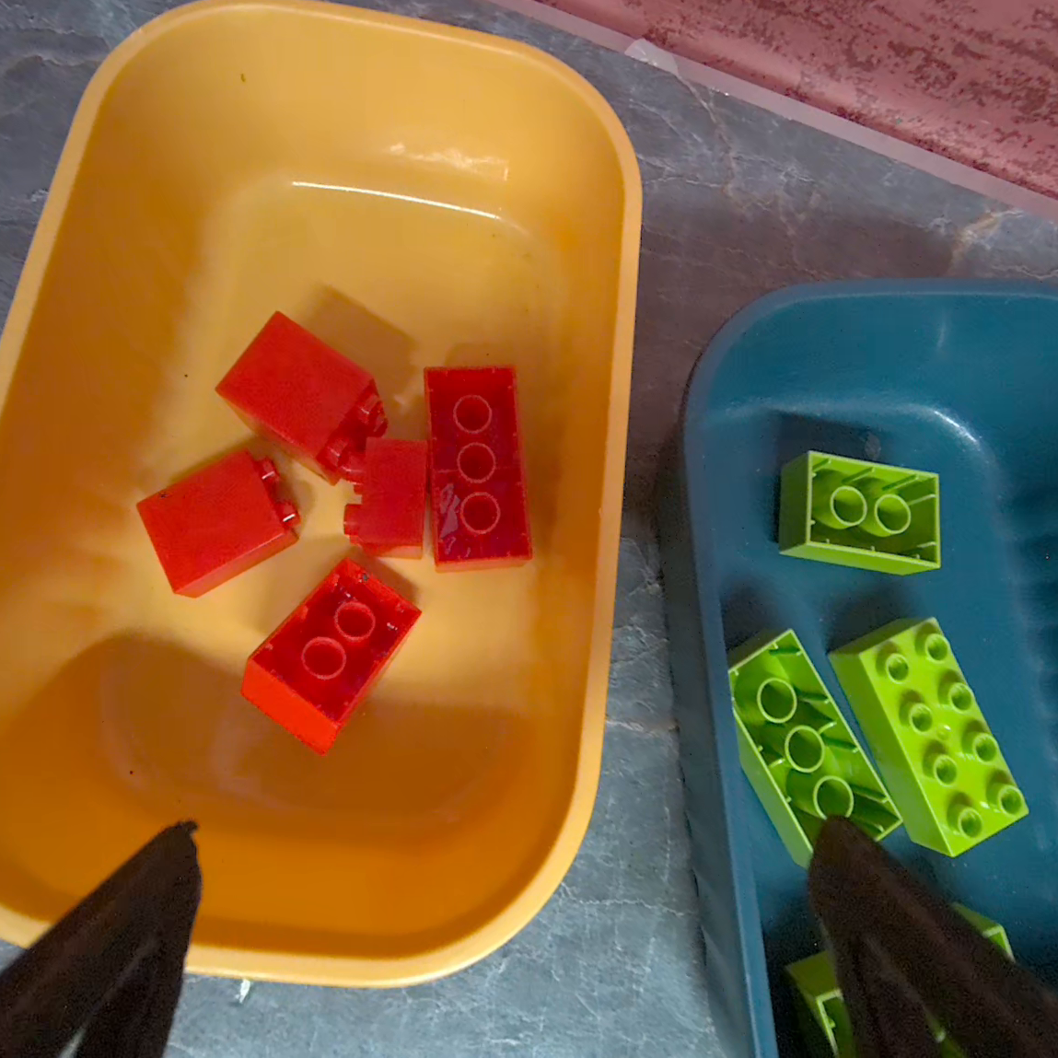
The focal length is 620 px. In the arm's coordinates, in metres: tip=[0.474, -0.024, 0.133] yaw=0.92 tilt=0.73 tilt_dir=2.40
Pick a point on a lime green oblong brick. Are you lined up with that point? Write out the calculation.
Lime green oblong brick: at (804, 764)
Going straight down, the gripper lands at: (471, 762)
Gap right in the image: about 0.106 m
Gap up in the image: about 0.000 m
Image right, in the arm's axes = (cos(yaw), sin(yaw)) = (cos(0.92), sin(0.92)) = (0.606, 0.796)
Image up, in the arm's axes = (-sin(yaw), cos(yaw)) = (-0.796, 0.606)
Move = gap right * image right + gap up * image up = 0.106 * (0.606, 0.796) + 0.000 * (-0.796, 0.606) = (0.064, 0.084) m
Goal = tip + move = (0.474, -0.024) + (0.064, 0.084) = (0.538, 0.060) m
Length of the move = sqrt(0.064^2 + 0.084^2) = 0.106 m
Lined up (within 0.02 m)? 0.106 >= 0.02, so no
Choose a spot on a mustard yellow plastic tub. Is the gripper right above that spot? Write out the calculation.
Mustard yellow plastic tub: at (368, 173)
Going straight down, the gripper lands at: (471, 762)
Gap right in the image: about -0.042 m
Gap up in the image: about 0.200 m
Image right, in the arm's axes = (cos(yaw), sin(yaw)) = (cos(0.92), sin(0.92)) = (0.606, 0.796)
Image up, in the arm's axes = (-sin(yaw), cos(yaw)) = (-0.796, 0.606)
Move = gap right * image right + gap up * image up = -0.042 * (0.606, 0.796) + 0.200 * (-0.796, 0.606) = (-0.185, 0.088) m
Goal = tip + move = (0.474, -0.024) + (-0.185, 0.088) = (0.289, 0.064) m
Length of the move = sqrt((-0.185)^2 + 0.088^2) = 0.205 m
Lined up (within 0.02 m)? 0.205 >= 0.02, so no
